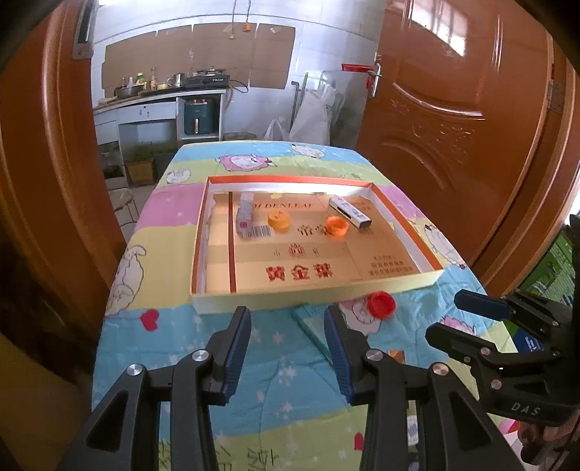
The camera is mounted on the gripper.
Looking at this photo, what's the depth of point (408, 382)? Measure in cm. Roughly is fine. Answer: Its depth is about 6 centimeters.
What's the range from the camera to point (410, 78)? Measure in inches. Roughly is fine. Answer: Estimated at 25 inches.
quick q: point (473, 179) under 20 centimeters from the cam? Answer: no
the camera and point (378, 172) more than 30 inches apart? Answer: no
